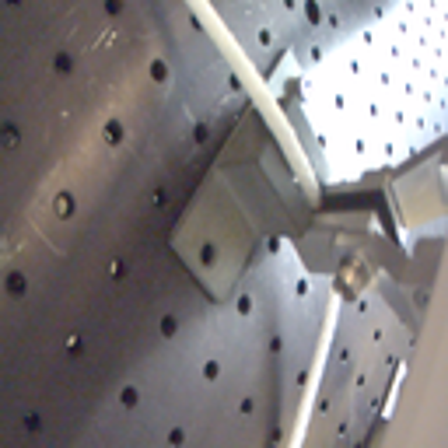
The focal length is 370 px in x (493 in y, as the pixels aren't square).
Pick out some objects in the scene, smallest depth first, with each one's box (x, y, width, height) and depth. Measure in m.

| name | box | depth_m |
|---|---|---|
| white cable | [186, 0, 136, 206] | 0.112 |
| gray metal bracket | [172, 52, 154, 249] | 0.132 |

